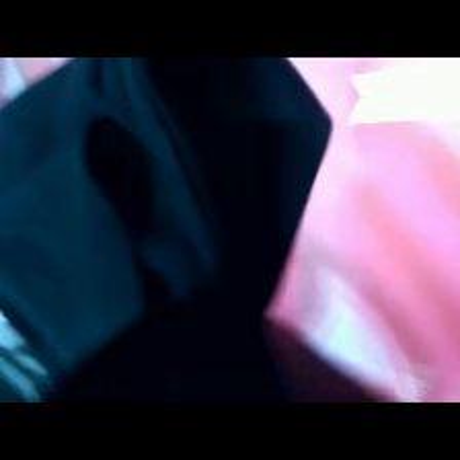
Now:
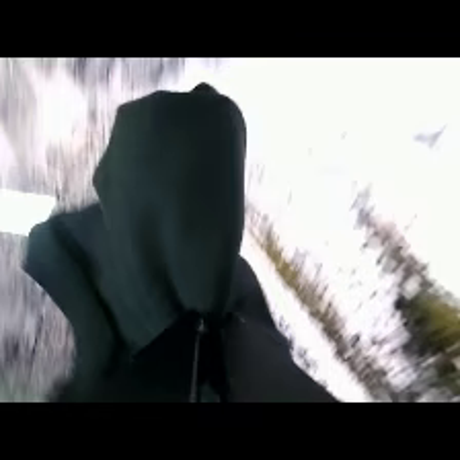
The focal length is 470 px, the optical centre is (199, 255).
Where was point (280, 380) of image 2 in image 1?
on the gripper
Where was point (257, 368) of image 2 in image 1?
on the gripper
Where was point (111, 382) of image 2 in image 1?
on the gripper
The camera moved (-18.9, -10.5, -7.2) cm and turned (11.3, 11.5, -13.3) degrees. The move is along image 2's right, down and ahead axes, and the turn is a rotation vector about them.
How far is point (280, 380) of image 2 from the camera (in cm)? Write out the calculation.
Match in image 1: it moves with the camera, so can't triangulate
Depth by eye ≈ 10.9 cm
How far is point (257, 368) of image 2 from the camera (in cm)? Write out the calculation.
Match in image 1: it moves with the camera, so can't triangulate
Depth by eye ≈ 11.5 cm
